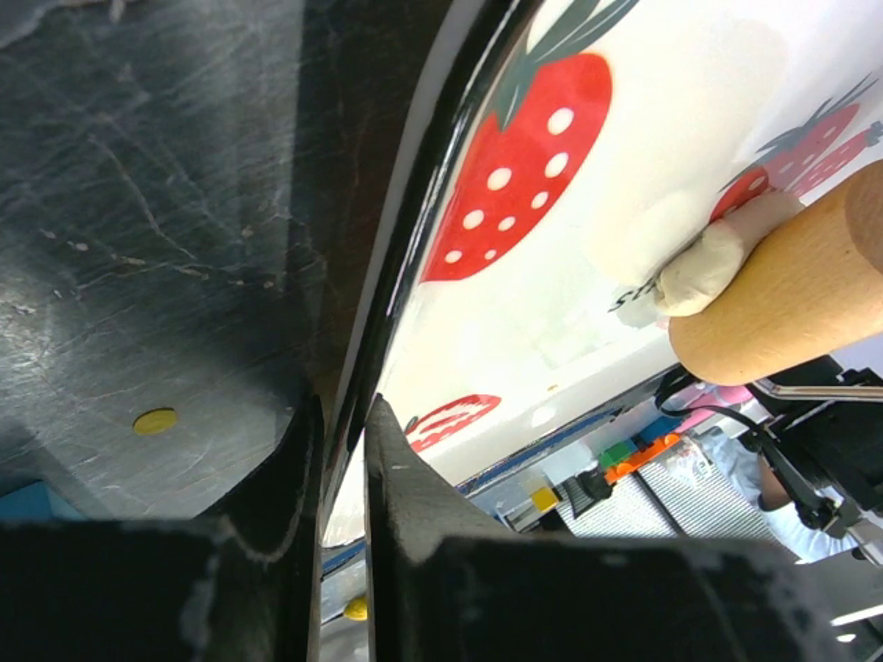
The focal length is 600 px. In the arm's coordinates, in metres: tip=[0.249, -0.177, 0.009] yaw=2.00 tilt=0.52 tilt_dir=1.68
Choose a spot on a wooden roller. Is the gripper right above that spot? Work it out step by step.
Wooden roller: at (829, 286)
Spot straight below the gripper: (339, 394)
Offset right in the picture ≈ 0.132 m
Offset up in the picture ≈ 0.005 m
Picture right, in the arm's axes = (cos(yaw), sin(yaw)) = (cos(2.00), sin(2.00)) = (-0.416, 0.909)
Picture up, in the arm's axes = (-sin(yaw), cos(yaw)) = (-0.909, -0.416)
Move = offset right × picture right + offset up × picture up = 0.132 × (-0.416, 0.909) + 0.005 × (-0.909, -0.416) = (-0.059, 0.118) m
Goal = tip + move = (0.249, -0.177) + (-0.059, 0.118) = (0.190, -0.059) m
Length of the move = √((-0.059)² + 0.118²) = 0.132 m
Lined up (within 0.02 m)? 0.132 ≥ 0.02, so no
